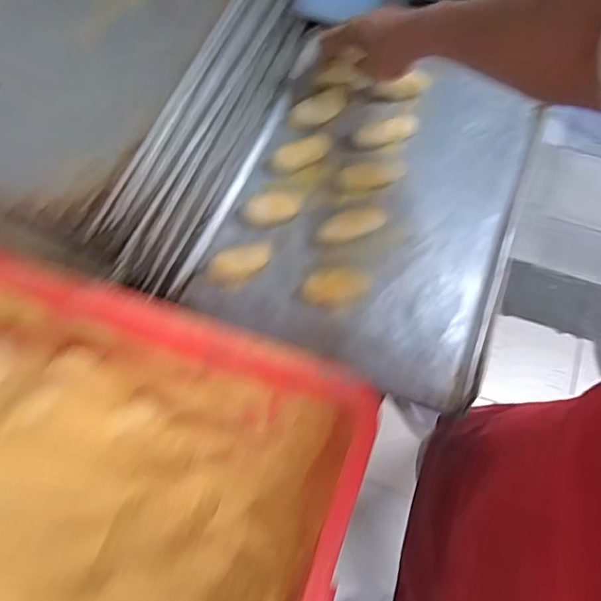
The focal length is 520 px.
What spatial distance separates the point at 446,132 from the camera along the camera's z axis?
0.660 metres

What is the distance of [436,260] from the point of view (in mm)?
594

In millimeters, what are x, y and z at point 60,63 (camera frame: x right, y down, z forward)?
(-214, -212, 468)

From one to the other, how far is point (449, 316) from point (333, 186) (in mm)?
203

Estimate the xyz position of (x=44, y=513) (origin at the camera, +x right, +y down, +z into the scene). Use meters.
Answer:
(-0.214, 0.177, 0.437)

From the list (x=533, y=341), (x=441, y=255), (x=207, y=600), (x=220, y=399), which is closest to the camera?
(x=207, y=600)

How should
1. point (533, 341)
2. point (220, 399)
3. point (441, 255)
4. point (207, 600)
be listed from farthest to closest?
point (533, 341) > point (441, 255) > point (220, 399) > point (207, 600)

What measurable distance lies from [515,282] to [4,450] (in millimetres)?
1465

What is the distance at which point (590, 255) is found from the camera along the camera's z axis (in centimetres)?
170.8

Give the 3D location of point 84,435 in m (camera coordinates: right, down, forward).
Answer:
(-0.198, 0.124, 0.481)

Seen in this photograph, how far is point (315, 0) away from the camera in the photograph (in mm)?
1668

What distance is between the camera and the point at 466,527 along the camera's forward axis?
17.11 inches

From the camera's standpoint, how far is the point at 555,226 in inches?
68.50

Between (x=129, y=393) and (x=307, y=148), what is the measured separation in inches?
13.45

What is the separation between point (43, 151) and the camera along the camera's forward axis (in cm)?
49.6

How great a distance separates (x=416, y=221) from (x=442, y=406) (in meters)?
0.221

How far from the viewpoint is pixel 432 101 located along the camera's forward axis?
2.200ft

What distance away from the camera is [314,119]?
660 mm

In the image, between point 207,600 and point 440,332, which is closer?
point 207,600

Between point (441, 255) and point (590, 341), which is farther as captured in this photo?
point (590, 341)

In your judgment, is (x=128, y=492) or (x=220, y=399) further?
(x=220, y=399)

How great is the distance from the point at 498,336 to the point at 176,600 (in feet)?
3.996

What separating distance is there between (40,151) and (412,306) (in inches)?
15.86
